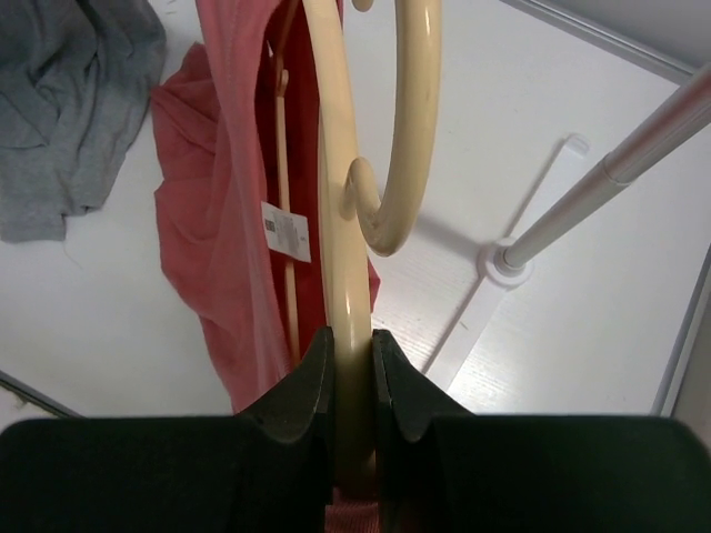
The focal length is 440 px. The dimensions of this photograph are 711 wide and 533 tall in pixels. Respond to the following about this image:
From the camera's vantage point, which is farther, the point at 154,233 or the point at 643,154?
the point at 154,233

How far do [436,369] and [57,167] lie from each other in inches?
19.35

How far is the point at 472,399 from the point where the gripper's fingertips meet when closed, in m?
0.377

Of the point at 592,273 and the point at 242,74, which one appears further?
the point at 592,273

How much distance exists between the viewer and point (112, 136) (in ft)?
1.688

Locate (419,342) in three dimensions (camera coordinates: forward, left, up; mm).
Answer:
(494, -63, -80)

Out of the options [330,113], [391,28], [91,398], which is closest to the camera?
[330,113]

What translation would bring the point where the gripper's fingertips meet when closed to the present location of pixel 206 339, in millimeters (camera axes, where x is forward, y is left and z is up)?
(293, 157, -47)

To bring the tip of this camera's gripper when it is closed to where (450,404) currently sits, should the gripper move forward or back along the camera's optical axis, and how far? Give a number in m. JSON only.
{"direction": "back", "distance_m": 0.066}

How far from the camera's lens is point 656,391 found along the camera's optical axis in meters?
0.494

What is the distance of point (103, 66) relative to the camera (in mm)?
524

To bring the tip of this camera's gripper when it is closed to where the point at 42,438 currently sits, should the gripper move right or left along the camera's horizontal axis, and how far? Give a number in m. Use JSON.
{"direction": "left", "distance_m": 0.022}

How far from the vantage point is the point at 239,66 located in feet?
0.527

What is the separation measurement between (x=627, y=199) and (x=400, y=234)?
1.796 feet

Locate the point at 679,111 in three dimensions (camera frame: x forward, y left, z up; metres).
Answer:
(0.201, -0.147, 0.075)

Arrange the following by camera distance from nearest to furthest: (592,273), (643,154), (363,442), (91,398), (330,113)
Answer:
(363,442) → (330,113) → (643,154) → (91,398) → (592,273)

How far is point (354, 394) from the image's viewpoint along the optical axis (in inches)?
4.82

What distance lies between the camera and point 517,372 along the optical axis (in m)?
0.492

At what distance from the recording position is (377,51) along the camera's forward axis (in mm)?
562

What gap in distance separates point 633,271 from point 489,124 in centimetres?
25.0

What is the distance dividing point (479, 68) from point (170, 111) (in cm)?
38.8

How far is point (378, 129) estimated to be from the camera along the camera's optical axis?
541 mm

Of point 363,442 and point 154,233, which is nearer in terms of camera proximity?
point 363,442

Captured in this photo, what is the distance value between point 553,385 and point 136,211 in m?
0.522

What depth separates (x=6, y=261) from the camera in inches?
19.48

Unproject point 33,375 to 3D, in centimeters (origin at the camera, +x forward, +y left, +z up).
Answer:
(47.3, 36.1, -11.4)

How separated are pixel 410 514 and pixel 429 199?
48.6cm
